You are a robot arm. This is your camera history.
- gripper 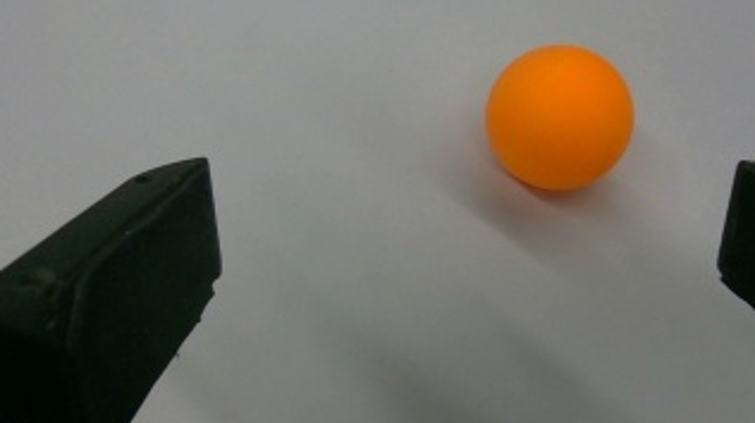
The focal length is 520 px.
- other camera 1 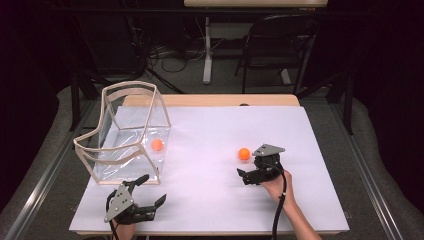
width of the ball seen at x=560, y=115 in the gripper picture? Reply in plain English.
1.5 in, roughly.
